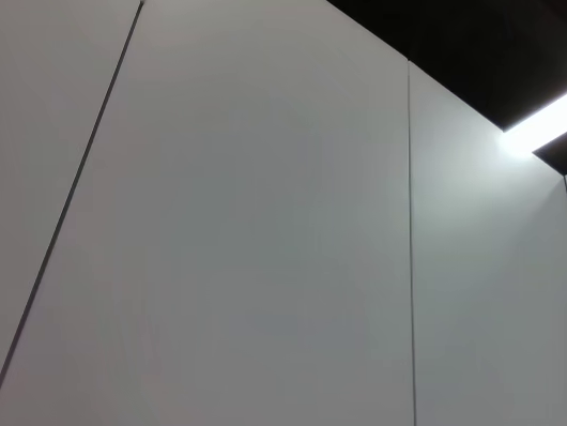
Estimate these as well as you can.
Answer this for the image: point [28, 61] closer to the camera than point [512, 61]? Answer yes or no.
Yes.
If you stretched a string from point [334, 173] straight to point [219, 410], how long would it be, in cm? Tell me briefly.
Roughly 31.2 cm.
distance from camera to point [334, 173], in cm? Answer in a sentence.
Its depth is about 72.9 cm.
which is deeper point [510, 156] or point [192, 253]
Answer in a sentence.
It's point [510, 156].
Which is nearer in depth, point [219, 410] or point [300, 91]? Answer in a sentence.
Point [219, 410] is nearer the lens.
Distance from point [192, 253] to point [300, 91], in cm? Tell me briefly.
Around 27.7 cm, point to point.
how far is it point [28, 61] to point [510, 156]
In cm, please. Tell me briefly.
70.4 cm
